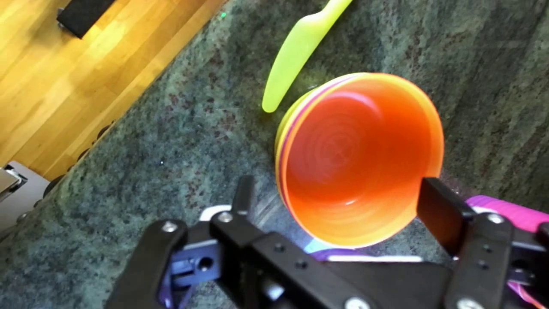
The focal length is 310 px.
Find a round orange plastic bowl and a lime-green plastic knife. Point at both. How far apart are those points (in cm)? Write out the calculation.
Round orange plastic bowl: pixel (361, 143), depth ≈ 26.5 cm
Lime-green plastic knife: pixel (309, 30), depth ≈ 23.1 cm
Difference in the image plane ≈ 9.4 cm
Depth difference = 26.5 − 23.1 = 3.4 cm
Straight-line distance = √(difference in the image plane² + depth difference²) = √(9.4² + 3.4²) = 10.0 cm
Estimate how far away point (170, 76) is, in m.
0.220
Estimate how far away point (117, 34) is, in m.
0.992
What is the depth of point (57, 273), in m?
0.233
